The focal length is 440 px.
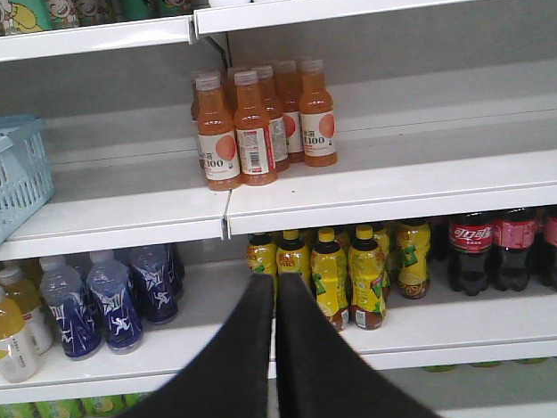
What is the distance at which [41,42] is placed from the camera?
57.3cm

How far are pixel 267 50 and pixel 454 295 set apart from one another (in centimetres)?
64.2

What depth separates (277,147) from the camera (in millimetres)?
823

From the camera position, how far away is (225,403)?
0.063 m

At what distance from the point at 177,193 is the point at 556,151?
2.223 feet

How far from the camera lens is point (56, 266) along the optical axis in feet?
2.661

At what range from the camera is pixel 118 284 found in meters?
0.828

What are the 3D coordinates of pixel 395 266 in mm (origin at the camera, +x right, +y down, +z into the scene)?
(241, 118, 922)

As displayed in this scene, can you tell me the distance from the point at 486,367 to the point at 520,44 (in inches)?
28.71

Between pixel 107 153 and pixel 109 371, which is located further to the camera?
pixel 107 153

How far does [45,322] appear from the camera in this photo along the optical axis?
89.7 cm

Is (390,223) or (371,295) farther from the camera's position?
(390,223)

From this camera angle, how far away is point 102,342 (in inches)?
35.55

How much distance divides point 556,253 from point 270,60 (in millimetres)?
693

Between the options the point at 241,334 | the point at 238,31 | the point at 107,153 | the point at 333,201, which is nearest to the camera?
the point at 241,334

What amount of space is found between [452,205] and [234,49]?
0.549 meters

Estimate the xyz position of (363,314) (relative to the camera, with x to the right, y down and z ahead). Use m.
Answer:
(0.159, 0.198, 0.841)

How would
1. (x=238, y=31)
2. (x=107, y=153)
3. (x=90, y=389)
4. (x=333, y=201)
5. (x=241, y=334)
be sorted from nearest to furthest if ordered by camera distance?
1. (x=241, y=334)
2. (x=333, y=201)
3. (x=90, y=389)
4. (x=238, y=31)
5. (x=107, y=153)

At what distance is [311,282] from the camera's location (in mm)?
862

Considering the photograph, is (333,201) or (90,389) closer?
(333,201)

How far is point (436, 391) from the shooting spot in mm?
1018

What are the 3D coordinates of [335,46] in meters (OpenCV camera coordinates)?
(0.119, -0.341, 0.921)

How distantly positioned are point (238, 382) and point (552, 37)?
107.5 centimetres
